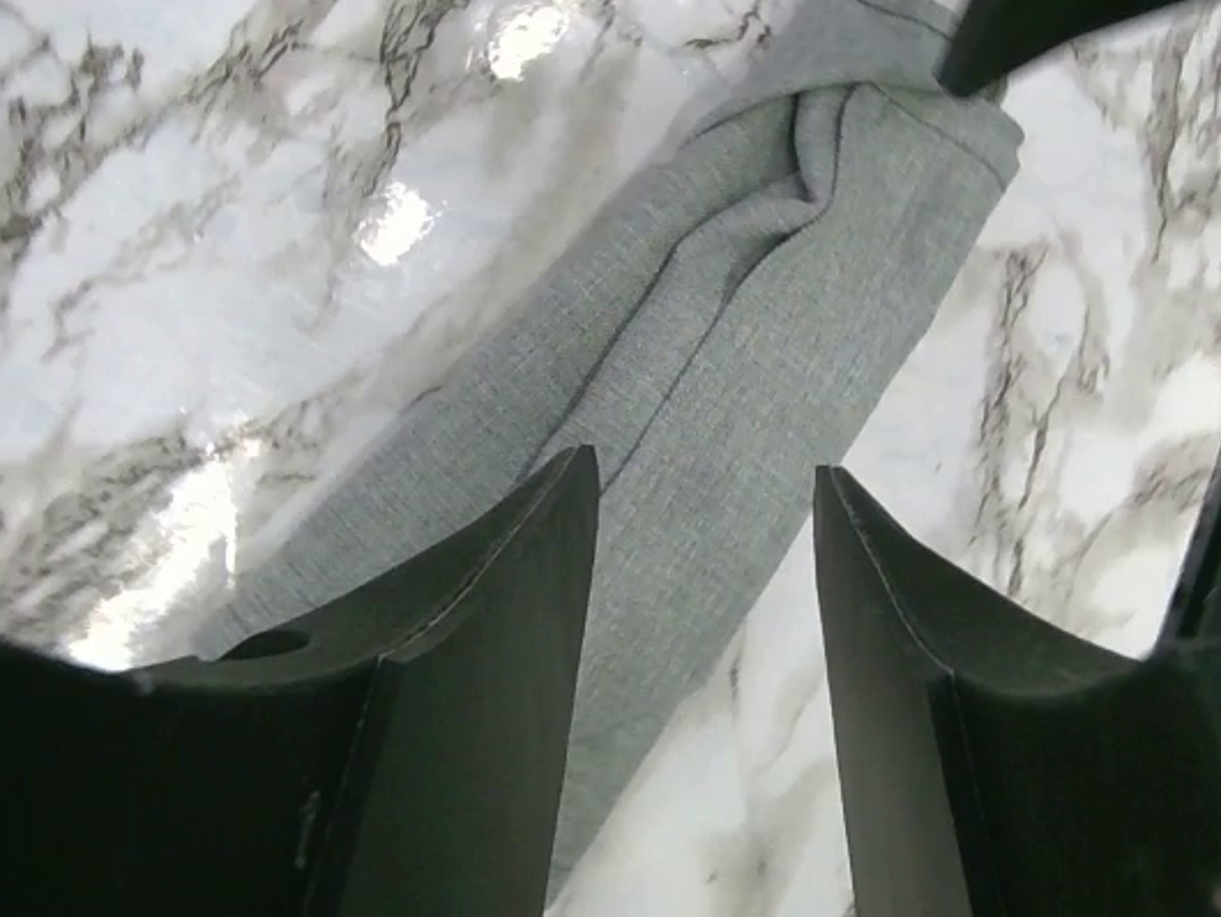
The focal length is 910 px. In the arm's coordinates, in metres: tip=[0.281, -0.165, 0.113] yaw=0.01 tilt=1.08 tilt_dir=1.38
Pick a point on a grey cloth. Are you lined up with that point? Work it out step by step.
Grey cloth: at (719, 335)
Where the gripper would land if lowered straight down: (583, 502)
Offset right in the image ≈ 0.030 m
Offset up in the image ≈ 0.043 m
Image right, in the arm's axes = (cos(yaw), sin(yaw)) = (cos(0.01), sin(0.01)) = (1.000, 0.010)
Image up, in the arm's axes = (-sin(yaw), cos(yaw)) = (-0.010, 1.000)
Move = offset right × image right + offset up × image up = 0.030 × (1.000, 0.010) + 0.043 × (-0.010, 1.000) = (0.030, 0.043) m
Goal = tip + move = (0.281, -0.165) + (0.030, 0.043) = (0.311, -0.122) m
Length of the move = √(0.030² + 0.043²) = 0.052 m
Lined up (within 0.02 m)? 0.052 ≥ 0.02, so no
